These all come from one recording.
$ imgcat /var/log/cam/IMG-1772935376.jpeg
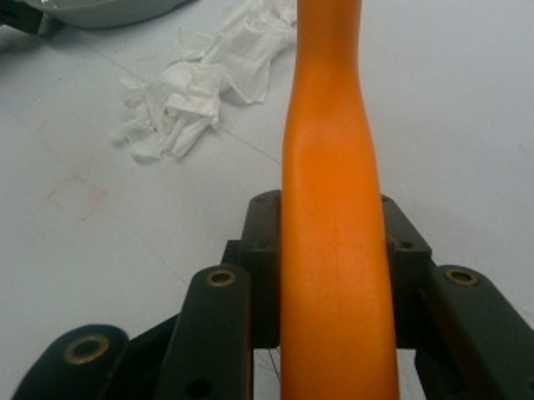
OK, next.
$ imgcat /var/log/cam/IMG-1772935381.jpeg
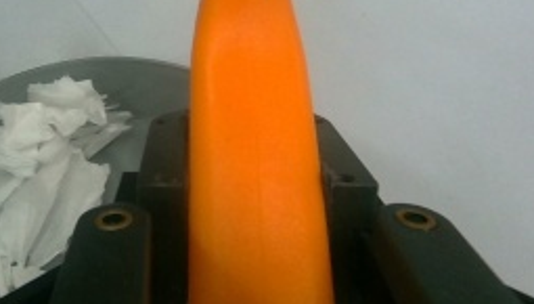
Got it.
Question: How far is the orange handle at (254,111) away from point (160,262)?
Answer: Roughly 3.1 cm.

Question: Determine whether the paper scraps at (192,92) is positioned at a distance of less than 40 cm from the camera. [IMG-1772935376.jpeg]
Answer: yes

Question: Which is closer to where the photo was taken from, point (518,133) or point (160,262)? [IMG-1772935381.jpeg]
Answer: The closer one is point (160,262).

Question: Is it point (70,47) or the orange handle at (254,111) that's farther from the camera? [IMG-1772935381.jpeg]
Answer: I think point (70,47).

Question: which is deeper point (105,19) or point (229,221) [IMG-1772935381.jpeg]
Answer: Probably point (105,19).

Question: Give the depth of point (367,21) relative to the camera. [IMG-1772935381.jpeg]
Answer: Roughly 25.1 cm.

